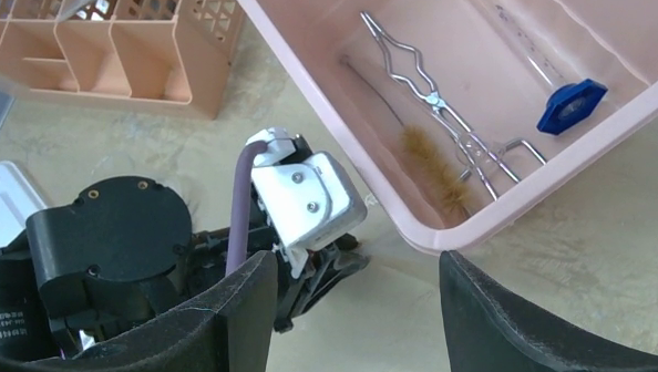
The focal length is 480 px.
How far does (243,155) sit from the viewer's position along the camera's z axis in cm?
26.2

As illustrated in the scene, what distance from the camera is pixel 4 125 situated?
0.667 meters

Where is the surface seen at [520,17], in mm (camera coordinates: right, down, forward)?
(168, -148, 417)

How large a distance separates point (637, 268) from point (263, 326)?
1.061 feet

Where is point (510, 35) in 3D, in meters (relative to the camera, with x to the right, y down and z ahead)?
(0.160, -0.132, 0.419)

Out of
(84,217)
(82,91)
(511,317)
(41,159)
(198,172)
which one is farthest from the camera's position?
(41,159)

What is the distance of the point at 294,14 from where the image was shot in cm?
42.8

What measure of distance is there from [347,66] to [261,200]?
9.65 inches

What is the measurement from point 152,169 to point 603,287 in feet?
1.499

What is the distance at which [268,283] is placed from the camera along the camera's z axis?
0.134 meters

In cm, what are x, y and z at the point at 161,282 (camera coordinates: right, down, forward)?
(-7.8, 4.6, 22.9)

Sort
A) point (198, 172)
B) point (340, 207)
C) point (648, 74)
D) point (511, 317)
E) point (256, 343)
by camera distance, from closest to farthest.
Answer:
point (511, 317)
point (256, 343)
point (340, 207)
point (648, 74)
point (198, 172)

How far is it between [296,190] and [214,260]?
0.077 metres

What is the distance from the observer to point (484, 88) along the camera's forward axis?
41.7 centimetres

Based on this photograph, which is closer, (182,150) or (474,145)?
(474,145)

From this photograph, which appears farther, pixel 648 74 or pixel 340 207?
pixel 648 74

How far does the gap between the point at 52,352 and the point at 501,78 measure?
37.9 centimetres

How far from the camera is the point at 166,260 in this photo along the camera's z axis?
22.5cm

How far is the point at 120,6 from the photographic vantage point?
1.643ft

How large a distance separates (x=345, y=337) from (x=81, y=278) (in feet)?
0.801

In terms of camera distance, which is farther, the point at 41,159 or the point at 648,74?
the point at 41,159

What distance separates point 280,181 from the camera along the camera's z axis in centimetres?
26.5

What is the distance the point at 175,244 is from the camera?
23.1cm
